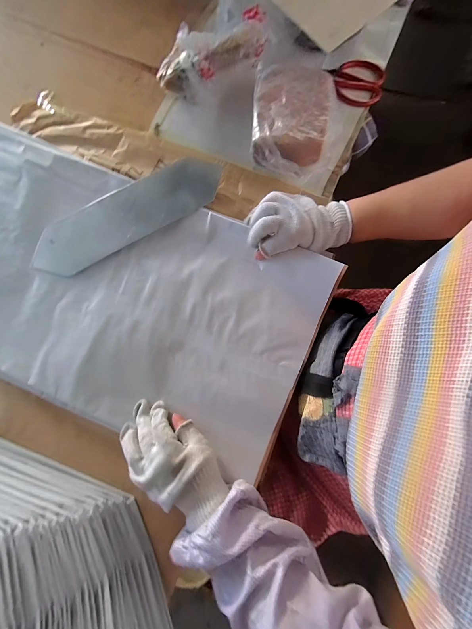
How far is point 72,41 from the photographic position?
0.489m

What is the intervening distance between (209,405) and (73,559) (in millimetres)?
218

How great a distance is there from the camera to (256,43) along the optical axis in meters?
0.409

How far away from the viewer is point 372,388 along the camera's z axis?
238 mm

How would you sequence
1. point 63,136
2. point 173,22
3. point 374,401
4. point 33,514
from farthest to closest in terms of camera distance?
point 173,22 > point 63,136 > point 33,514 > point 374,401

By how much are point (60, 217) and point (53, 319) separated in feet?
0.559

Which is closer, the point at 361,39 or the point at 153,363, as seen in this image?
the point at 153,363

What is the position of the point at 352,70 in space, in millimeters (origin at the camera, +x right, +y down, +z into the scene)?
(223, -468, 467)

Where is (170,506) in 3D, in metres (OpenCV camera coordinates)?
(-0.076, 0.224, 0.283)

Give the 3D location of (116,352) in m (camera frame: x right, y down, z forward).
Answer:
(-0.180, 0.057, 0.367)

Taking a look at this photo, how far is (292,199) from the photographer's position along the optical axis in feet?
1.121

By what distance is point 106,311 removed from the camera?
1.242 ft

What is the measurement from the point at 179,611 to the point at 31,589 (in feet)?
1.765

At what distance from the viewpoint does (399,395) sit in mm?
218

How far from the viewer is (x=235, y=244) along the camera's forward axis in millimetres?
398

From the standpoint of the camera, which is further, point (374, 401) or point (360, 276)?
point (360, 276)

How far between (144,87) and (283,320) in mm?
513

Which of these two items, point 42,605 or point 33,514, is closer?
point 42,605

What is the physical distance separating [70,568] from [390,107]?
1965mm

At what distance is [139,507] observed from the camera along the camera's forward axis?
34.6 cm

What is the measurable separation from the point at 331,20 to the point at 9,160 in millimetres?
569

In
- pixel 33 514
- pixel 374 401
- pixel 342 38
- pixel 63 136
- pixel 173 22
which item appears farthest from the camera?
pixel 173 22

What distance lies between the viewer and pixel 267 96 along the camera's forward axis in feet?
1.306
